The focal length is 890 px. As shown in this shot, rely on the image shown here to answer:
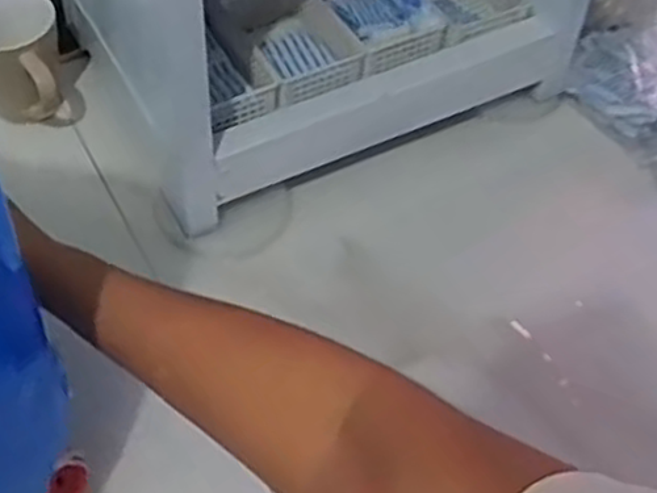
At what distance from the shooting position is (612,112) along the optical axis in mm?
785

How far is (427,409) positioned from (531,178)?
39.3 cm

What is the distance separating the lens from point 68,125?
76.5 centimetres

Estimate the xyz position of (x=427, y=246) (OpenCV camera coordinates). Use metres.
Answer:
(0.071, -0.002, 0.700)

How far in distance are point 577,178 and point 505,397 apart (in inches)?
8.13

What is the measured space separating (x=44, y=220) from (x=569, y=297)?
15.78 inches

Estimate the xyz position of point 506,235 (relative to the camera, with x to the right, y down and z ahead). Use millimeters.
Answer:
(130, -11, 714)

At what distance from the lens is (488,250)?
27.73 inches

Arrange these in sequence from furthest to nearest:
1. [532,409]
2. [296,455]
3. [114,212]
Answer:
[114,212] → [532,409] → [296,455]

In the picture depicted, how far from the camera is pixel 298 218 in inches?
27.71

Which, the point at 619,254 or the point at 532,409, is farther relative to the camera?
the point at 619,254

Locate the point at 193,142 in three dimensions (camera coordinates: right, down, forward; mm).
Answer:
(-94, -73, 618)

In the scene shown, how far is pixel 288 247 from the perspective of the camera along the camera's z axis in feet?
2.294

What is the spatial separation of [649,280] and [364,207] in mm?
206

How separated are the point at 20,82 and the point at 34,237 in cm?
25.4

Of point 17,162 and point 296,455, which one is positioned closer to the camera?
point 296,455

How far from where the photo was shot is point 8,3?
2.278 feet

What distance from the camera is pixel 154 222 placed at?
699 mm

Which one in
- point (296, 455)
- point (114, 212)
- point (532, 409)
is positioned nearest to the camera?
point (296, 455)

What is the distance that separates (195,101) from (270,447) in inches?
10.23

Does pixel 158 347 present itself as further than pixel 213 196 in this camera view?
No

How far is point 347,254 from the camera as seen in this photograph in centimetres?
69.3

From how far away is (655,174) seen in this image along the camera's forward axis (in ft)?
2.527
